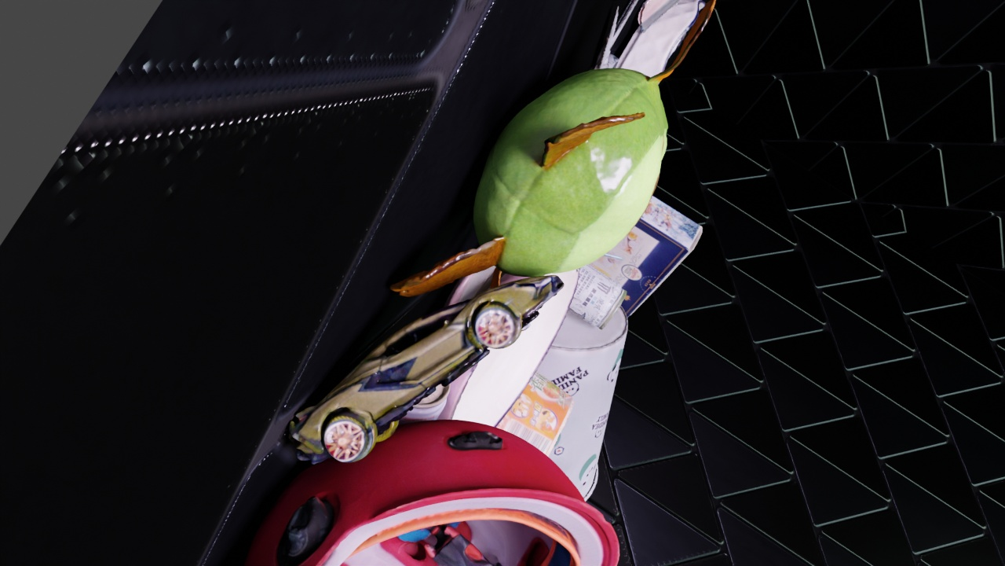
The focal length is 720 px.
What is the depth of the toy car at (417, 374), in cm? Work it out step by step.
Opposite edges: (303, 459), (544, 276)
Actual size ≈ 15.4 cm
Apparent size = √((544 − 303)² + (459 − 276)²) = 303 px
Distance = focal length × actual size ÷ apparent size = 720 × 15.4 ÷ 303 = 36.6 cm
